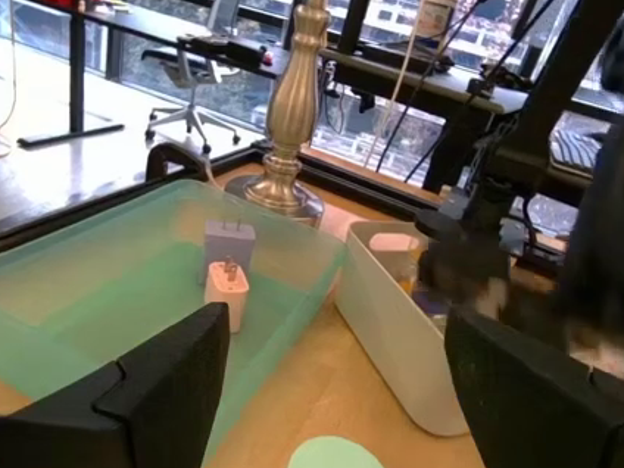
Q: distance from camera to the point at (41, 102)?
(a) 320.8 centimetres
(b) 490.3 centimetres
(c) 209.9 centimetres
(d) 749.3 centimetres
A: (a) 320.8 centimetres
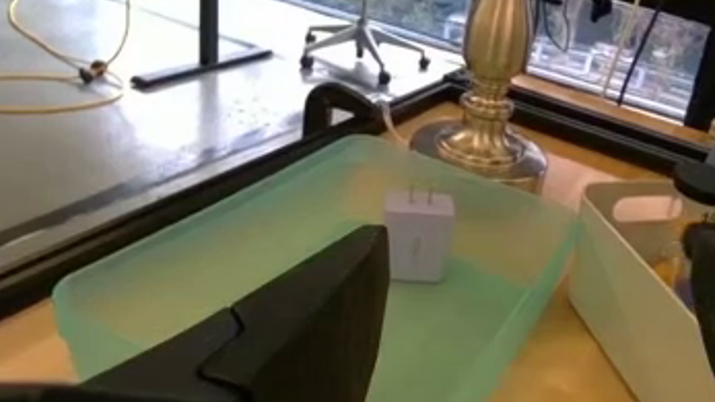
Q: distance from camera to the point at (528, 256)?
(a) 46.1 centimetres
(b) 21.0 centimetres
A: (a) 46.1 centimetres
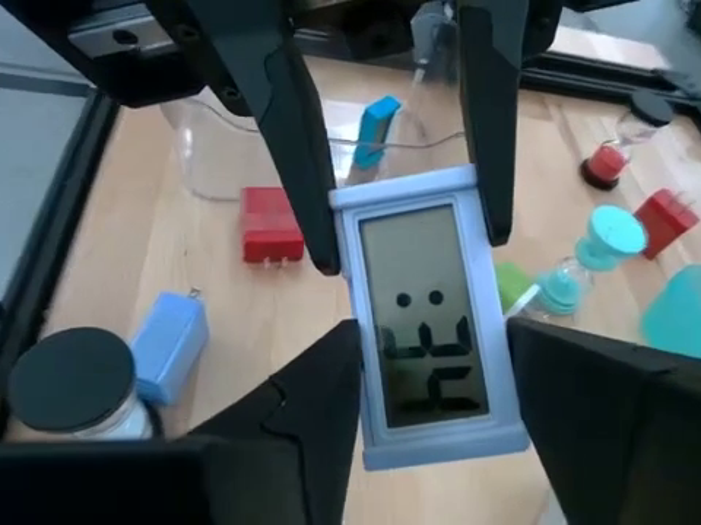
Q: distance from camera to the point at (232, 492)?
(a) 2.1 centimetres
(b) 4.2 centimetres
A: (b) 4.2 centimetres
